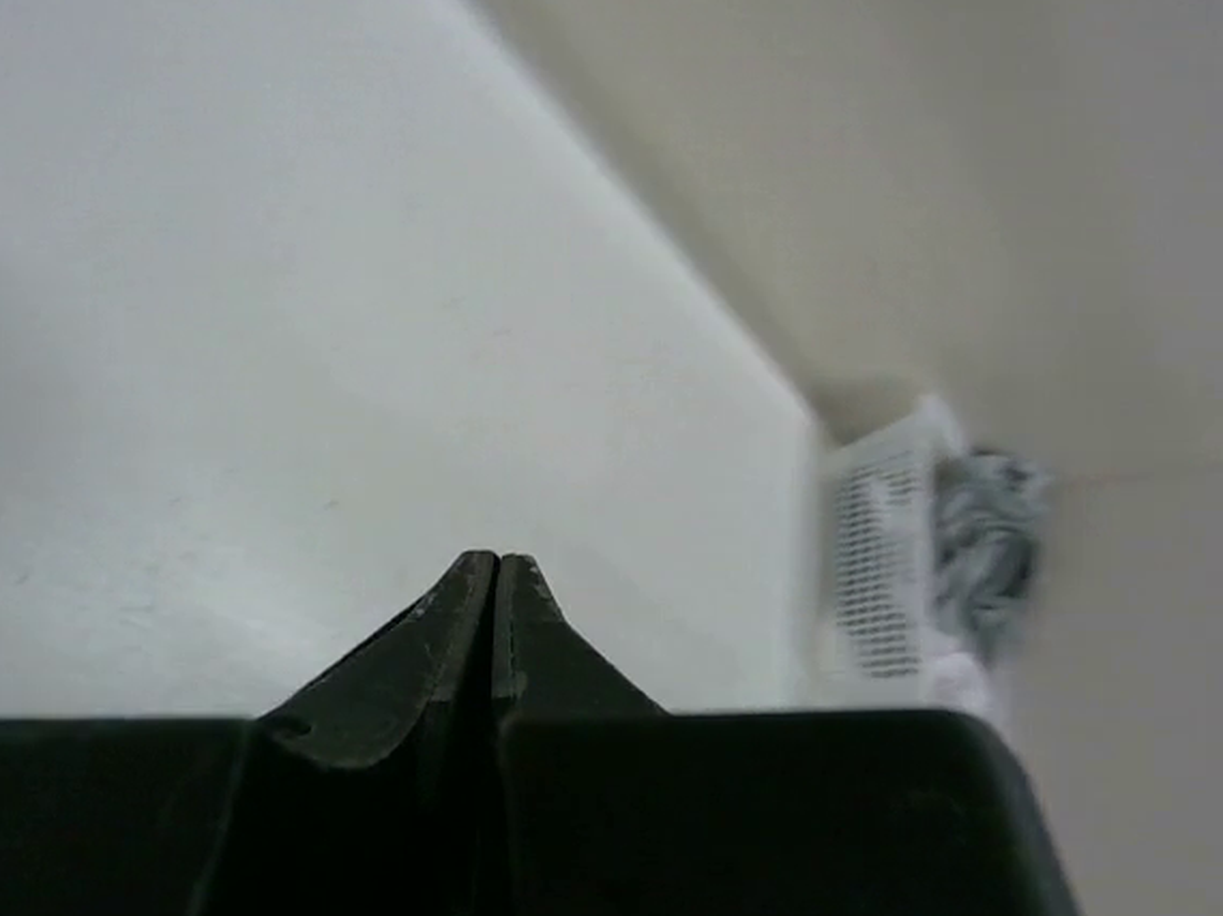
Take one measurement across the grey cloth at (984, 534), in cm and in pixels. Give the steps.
Real size ≈ 20.5 cm
Edge pixels: (969, 642), (997, 453)
Apparent size = sqrt((997 - 969)^2 + (642 - 453)^2) = 191 px
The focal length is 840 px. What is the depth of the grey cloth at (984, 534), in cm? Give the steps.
Distance = focal length * real size / apparent size = 840 * 20.5 / 191 = 90.2 cm
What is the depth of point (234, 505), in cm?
37.1
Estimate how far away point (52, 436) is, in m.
0.318
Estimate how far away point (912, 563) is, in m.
0.765
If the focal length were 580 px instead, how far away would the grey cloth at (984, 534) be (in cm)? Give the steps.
Distance = focal length * real size / apparent size = 580 * 20.5 / 191 = 62.3 cm
